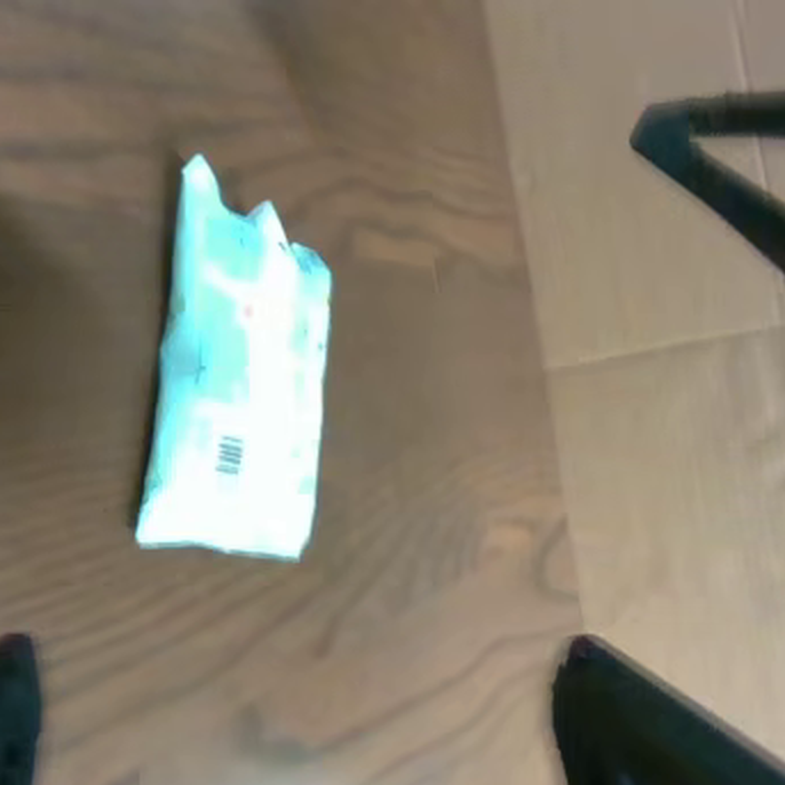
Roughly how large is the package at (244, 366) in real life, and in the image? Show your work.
True span ≈ 13.2 cm
Endpoints: (221, 550), (266, 205)
Apparent span = √((266 − 221)² + (550 − 205)²) = 348 px
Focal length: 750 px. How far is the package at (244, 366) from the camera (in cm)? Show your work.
Distance = focal length × true span / apparent span = 750 × 13.2 / 348 = 28.4 cm
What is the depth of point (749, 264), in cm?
49.7
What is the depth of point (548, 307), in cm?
57.1
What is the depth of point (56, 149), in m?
0.237
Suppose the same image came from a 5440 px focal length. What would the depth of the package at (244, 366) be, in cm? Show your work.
Distance = focal length × true span / apparent span = 5440 × 13.2 / 348 = 206.3 cm
